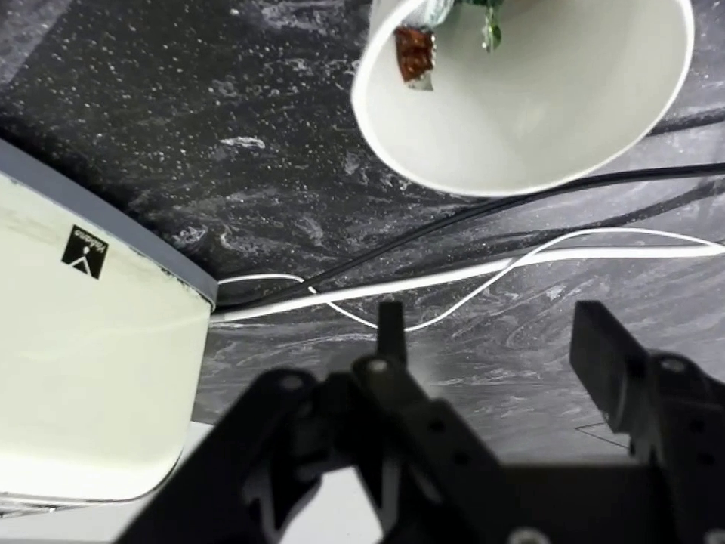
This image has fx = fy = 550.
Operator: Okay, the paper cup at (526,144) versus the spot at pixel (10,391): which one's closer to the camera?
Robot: the paper cup at (526,144)
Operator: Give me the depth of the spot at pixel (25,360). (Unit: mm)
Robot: 293 millimetres
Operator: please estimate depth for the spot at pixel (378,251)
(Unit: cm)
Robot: 41.0 centimetres
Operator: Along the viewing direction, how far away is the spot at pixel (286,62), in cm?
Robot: 27.0 centimetres
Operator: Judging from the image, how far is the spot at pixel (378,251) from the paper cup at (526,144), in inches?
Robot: 9.3 inches
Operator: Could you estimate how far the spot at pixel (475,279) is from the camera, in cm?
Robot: 47.2 centimetres
